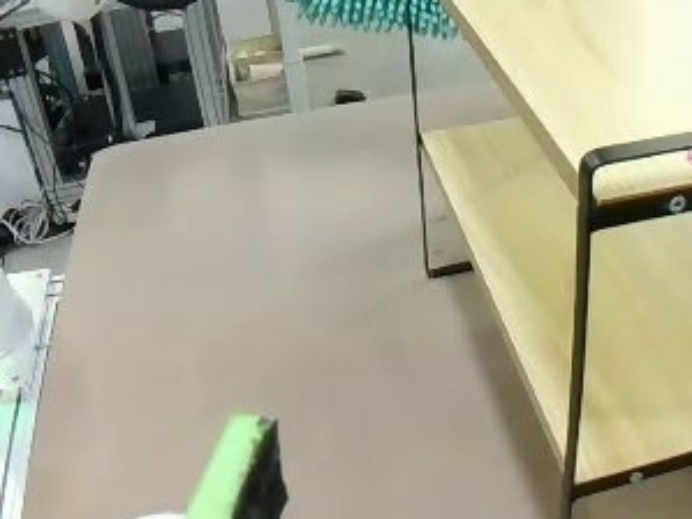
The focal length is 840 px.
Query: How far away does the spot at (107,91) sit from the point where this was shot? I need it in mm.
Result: ~2465 mm
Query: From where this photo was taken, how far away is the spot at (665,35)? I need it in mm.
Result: ~434 mm
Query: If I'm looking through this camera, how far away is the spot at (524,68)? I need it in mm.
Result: ~419 mm
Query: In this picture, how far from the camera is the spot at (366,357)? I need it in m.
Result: ~0.754 m
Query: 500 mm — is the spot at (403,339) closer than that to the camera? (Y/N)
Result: N
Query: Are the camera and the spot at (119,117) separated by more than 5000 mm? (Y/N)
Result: N
